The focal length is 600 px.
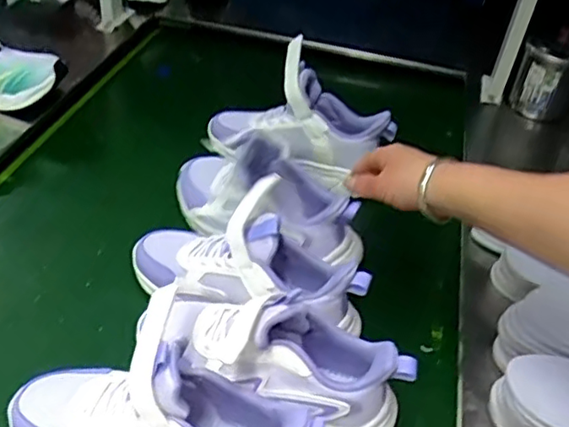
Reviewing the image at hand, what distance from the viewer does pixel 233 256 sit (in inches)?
21.28

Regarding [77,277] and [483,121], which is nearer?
[77,277]

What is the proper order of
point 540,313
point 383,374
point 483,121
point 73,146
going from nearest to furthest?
point 383,374, point 540,313, point 73,146, point 483,121

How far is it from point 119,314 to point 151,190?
0.190 meters

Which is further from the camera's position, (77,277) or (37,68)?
(37,68)

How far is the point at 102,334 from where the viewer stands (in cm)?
57.4

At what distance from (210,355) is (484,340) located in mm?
277

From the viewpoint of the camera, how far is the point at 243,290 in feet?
1.783

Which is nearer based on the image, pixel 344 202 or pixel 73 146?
pixel 344 202

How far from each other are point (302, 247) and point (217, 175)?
13.8 centimetres

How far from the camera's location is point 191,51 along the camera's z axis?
106.6 cm

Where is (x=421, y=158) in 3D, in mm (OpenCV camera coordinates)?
(116, -47, 510)

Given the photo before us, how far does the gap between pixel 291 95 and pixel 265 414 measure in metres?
0.390

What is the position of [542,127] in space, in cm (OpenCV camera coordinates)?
(39.8, -13.2, 93.0)

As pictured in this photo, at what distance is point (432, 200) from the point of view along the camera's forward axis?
480 millimetres

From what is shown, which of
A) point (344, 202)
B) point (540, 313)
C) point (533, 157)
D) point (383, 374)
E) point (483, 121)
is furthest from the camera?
point (533, 157)

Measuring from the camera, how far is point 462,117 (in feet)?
3.101

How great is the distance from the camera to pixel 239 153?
0.599m

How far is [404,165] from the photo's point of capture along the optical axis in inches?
20.23

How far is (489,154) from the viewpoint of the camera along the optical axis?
103.6cm

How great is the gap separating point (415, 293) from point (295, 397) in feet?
0.728

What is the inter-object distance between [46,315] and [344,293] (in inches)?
11.43

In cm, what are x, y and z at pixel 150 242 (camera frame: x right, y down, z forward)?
(-13.5, 2.9, 60.6)
